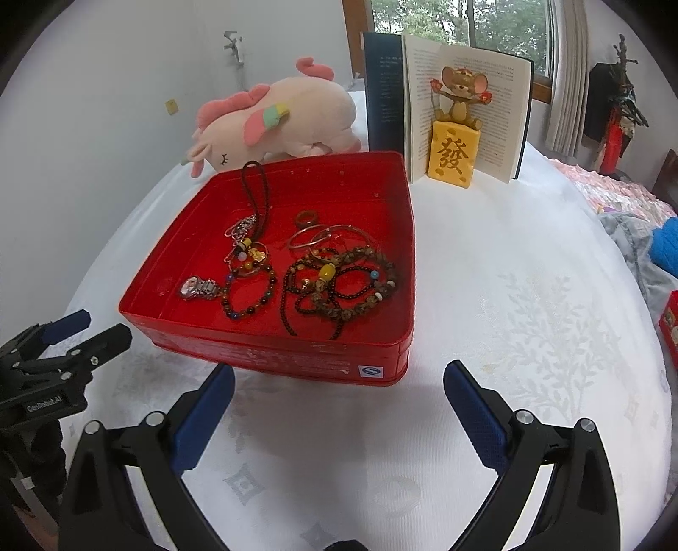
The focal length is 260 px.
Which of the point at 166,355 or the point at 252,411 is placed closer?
the point at 252,411

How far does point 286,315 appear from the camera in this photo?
226mm

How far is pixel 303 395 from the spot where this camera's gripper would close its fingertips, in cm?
7.0

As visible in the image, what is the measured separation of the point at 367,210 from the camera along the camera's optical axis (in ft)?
0.98

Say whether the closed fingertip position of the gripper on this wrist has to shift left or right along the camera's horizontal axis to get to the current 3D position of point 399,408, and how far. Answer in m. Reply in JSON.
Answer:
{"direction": "right", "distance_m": 0.041}

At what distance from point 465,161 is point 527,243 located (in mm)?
141

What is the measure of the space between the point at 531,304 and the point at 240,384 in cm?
26.3

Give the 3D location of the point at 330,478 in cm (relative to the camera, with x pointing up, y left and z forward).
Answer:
(-12.4, 0.5, 13.8)

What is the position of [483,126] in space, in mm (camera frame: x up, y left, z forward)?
(235, -210, 279)

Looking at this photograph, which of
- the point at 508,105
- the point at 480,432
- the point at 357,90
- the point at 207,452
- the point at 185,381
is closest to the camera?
the point at 480,432

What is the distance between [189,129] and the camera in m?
1.18

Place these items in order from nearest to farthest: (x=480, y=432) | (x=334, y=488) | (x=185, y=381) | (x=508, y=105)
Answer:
(x=480, y=432), (x=334, y=488), (x=185, y=381), (x=508, y=105)

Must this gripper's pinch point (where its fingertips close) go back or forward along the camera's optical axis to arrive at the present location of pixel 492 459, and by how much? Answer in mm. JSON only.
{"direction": "back", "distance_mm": 69}

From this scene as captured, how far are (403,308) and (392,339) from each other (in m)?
0.03

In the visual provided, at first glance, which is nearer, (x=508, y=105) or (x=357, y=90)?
(x=508, y=105)

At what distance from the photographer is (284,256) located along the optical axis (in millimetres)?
273

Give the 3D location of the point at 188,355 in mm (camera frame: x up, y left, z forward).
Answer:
(-61, 139, 207)

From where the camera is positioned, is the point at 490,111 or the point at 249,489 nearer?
the point at 249,489

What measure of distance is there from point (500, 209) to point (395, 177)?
14.9 cm

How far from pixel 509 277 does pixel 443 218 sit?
106 mm

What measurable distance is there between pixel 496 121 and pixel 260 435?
0.45 metres

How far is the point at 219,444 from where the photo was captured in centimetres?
15.9

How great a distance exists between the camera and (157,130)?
960mm

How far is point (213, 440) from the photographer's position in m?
0.16

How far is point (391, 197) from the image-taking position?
291 mm

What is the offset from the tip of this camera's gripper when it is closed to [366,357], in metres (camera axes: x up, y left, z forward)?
(0.000, -0.014, 0.008)

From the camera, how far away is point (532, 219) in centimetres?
25.8
